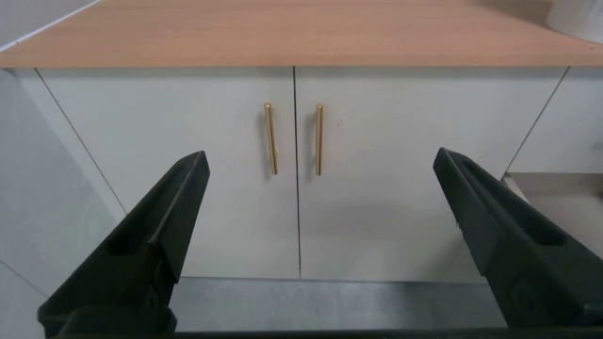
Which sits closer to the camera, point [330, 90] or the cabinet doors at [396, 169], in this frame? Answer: point [330, 90]
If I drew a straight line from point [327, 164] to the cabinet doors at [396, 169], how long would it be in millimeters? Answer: 140 millimeters
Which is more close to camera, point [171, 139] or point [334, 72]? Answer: point [334, 72]
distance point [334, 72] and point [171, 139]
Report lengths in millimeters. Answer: 338 millimeters
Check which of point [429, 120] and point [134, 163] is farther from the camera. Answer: point [134, 163]
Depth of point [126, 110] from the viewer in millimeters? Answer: 555 millimeters
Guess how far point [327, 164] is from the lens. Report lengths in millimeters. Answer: 625 millimeters
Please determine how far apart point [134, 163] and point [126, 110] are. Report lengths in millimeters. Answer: 134 millimeters
